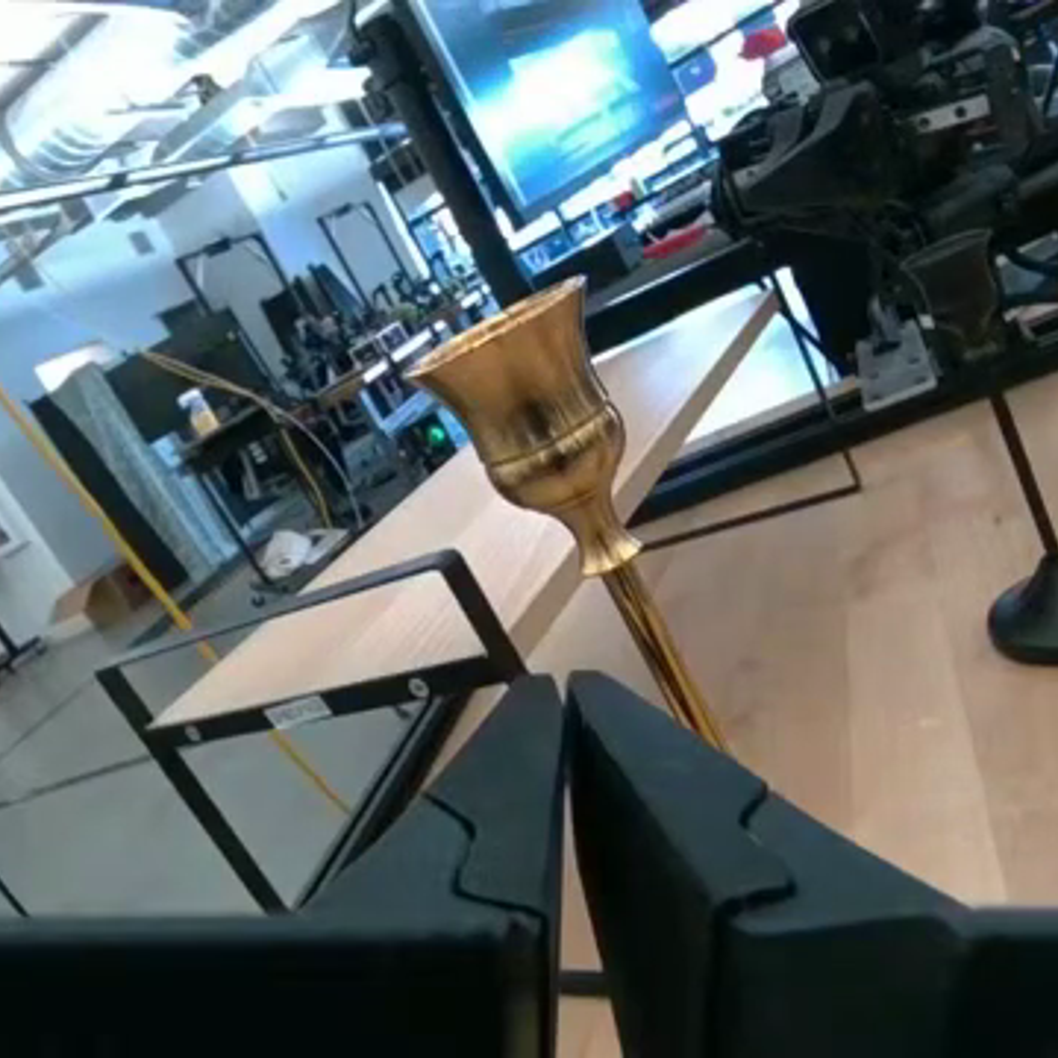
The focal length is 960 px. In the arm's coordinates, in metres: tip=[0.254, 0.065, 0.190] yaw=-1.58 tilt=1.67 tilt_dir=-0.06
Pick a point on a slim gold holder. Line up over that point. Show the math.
Slim gold holder: pixel (509, 377)
Going straight down, the gripper lands: below the picture
Gap right in the picture ≈ 0.014 m
Gap up in the picture ≈ 0.047 m
Picture right, in the arm's axes = (cos(yaw), sin(yaw)) = (cos(-1.58), sin(-1.58)) = (-0.009, -1.000)
Picture up, in the arm's axes = (-sin(yaw), cos(yaw)) = (1.000, -0.009)
Move = gap right * picture right + gap up * picture up = 0.014 * (-0.009, -1.000) + 0.047 * (1.000, -0.009) = (0.047, -0.014) m
New position = tip + move = (0.254, 0.065) + (0.047, -0.014) = (0.301, 0.051) m
Distance to move = sqrt(0.047^2 + (-0.014)^2) = 0.049 m
Already lined up (within 0.02 m)? 0.049 >= 0.02, so no
